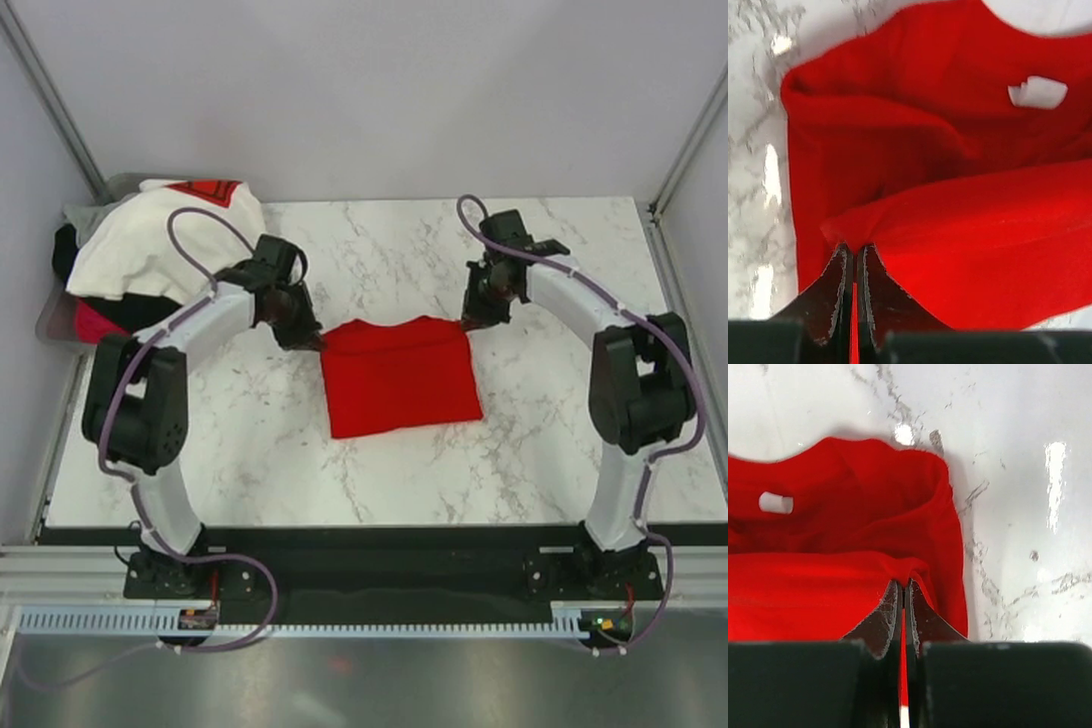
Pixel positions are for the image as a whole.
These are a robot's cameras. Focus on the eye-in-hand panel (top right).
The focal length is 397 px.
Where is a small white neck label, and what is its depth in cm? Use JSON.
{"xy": [1037, 92], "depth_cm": 20.8}
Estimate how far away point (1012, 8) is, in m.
0.192
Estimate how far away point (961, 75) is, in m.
0.193
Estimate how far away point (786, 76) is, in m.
0.159
